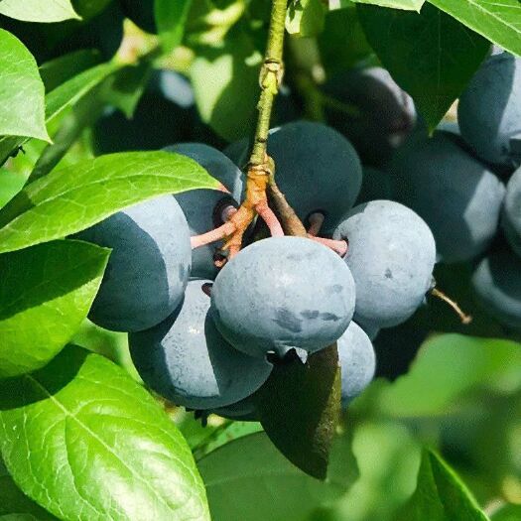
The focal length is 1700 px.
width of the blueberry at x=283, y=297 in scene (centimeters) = 1.5
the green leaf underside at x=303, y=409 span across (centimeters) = 1.3
